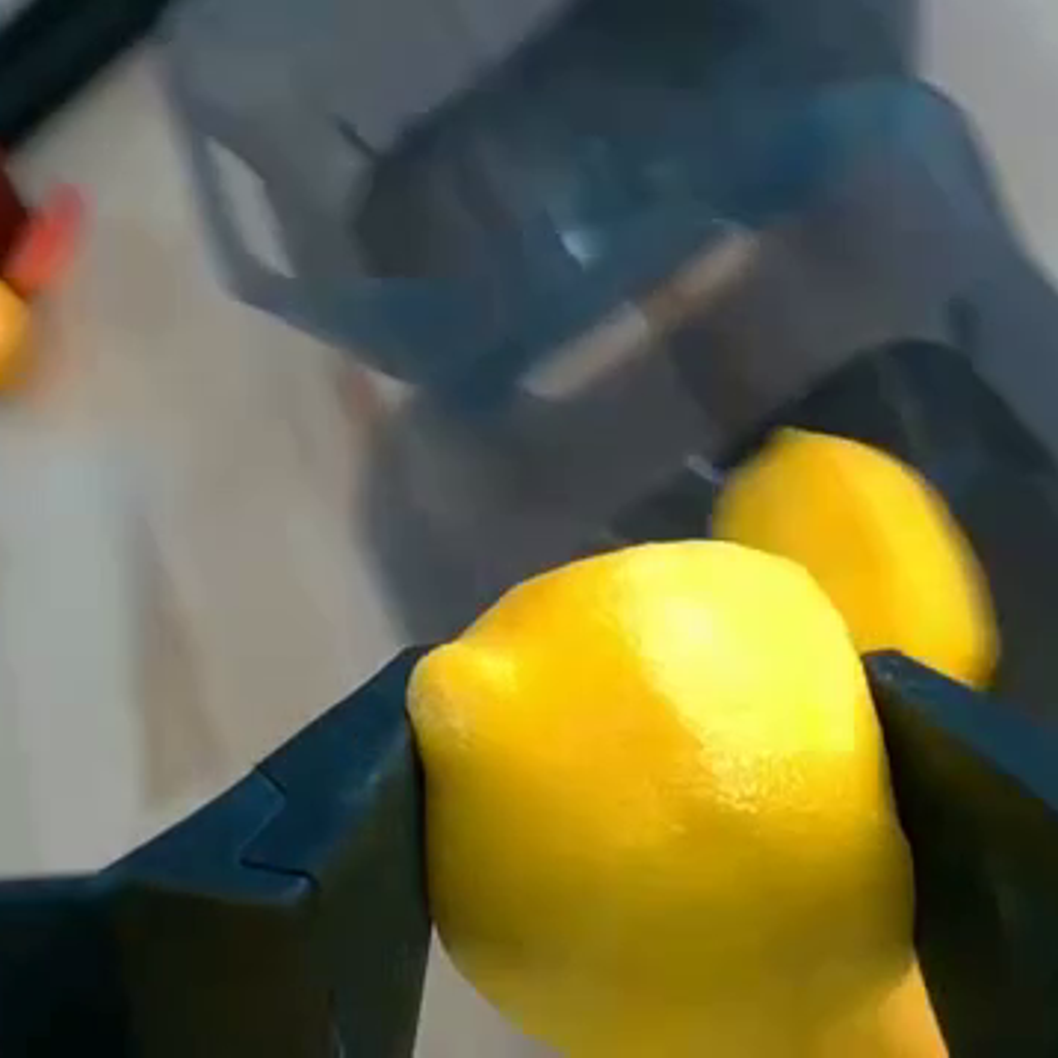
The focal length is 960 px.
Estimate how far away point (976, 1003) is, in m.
0.082
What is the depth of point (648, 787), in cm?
8.3
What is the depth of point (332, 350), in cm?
33.3
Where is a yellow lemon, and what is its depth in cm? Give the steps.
Location: (657, 778)
Opposite edges: (430, 835), (889, 786)
Apparent size = sqrt((889 - 430)^2 + (835 - 786)^2) = 462 px
Physical size ≈ 4.3 cm
Distance from the camera = focal length * physical size / apparent size = 960 * 4.3 / 462 = 8.9 cm
